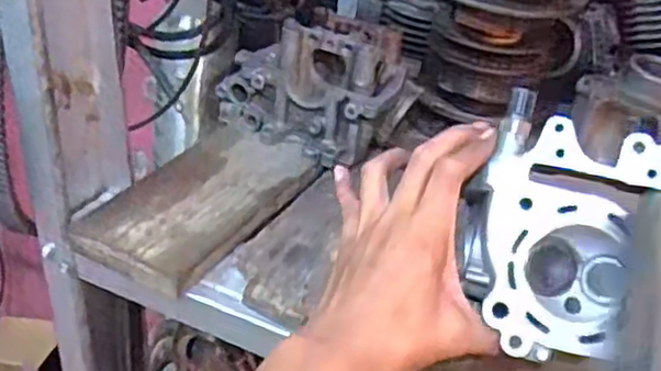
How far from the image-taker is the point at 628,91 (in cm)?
66.8

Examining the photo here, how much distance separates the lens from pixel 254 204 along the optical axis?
59.8cm

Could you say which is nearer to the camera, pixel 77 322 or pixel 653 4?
pixel 77 322

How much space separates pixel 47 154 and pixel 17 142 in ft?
0.078

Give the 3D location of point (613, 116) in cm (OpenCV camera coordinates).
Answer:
(25.5, -6.2, 67.3)

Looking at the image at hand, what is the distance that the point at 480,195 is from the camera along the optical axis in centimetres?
43.7

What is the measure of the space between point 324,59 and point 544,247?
33.0 cm

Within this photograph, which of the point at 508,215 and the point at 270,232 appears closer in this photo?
the point at 508,215

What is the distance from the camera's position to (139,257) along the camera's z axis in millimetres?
527

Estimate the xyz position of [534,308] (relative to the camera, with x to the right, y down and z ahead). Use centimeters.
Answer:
(11.5, 6.9, 42.1)

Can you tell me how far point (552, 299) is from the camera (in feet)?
1.395

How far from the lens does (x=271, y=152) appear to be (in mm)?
664

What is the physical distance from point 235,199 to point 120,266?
0.109m

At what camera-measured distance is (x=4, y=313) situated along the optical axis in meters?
1.667

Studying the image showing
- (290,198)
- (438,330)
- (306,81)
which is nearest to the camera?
(438,330)

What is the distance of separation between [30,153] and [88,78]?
76mm

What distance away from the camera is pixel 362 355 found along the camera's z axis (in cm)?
39.6

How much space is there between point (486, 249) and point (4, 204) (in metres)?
0.355

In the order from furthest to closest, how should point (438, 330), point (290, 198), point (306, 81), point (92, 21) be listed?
point (306, 81) > point (290, 198) > point (92, 21) > point (438, 330)

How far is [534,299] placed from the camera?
42.2cm

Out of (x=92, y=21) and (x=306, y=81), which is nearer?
(x=92, y=21)

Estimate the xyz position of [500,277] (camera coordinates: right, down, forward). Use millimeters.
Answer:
(96, 52, 425)

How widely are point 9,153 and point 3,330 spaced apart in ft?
4.248
